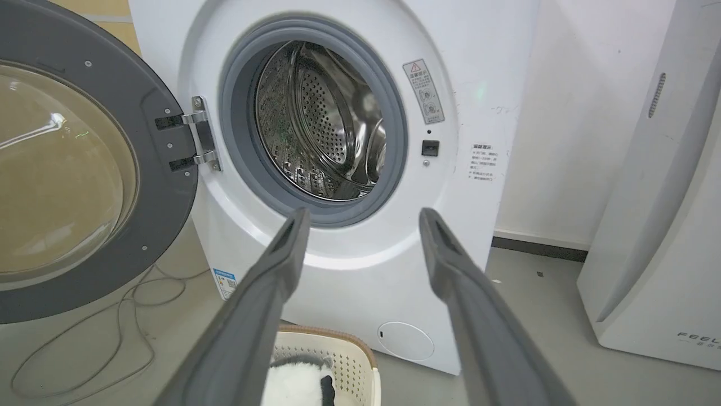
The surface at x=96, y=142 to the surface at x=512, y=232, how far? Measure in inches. 40.3 in
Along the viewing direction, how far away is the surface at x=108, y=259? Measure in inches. 17.7 in
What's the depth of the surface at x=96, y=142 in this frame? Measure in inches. 14.8 in
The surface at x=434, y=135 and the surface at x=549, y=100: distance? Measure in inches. 21.3 in
